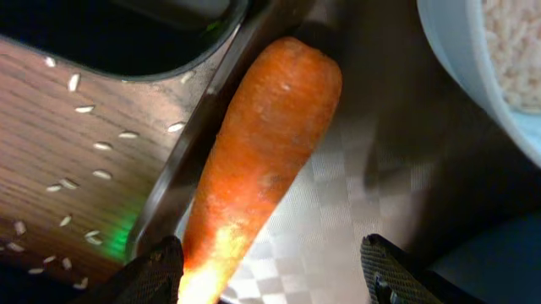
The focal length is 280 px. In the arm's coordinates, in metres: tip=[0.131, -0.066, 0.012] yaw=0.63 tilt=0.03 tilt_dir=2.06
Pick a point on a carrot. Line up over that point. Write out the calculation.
Carrot: pixel (270, 152)
Spot straight below the gripper: (270, 208)
Offset right in the picture: about 0.000 m
Offset up in the picture: about 0.039 m
Picture right, in the arm's axes = (cos(yaw), sin(yaw)) = (cos(0.63), sin(0.63)) = (0.808, 0.589)
Picture up, in the arm's axes = (-sin(yaw), cos(yaw)) = (-0.589, 0.808)
Move = offset right * picture right + offset up * picture up = 0.000 * (0.808, 0.589) + 0.039 * (-0.589, 0.808) = (-0.023, 0.032) m
Goal = tip + move = (0.131, -0.066) + (-0.023, 0.032) = (0.108, -0.034) m
Distance to move = sqrt((-0.023)^2 + 0.032^2) = 0.039 m
Lined up before the move (within 0.02 m)? 0.039 >= 0.02, so no
